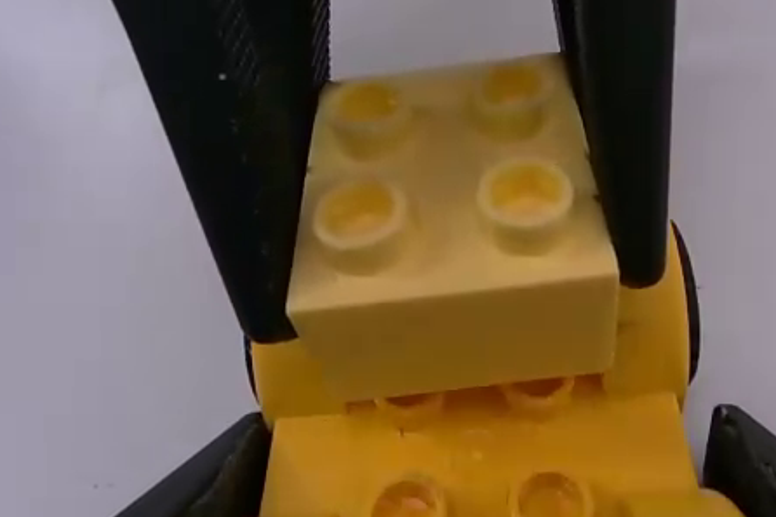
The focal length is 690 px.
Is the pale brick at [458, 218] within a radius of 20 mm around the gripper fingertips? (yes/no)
No

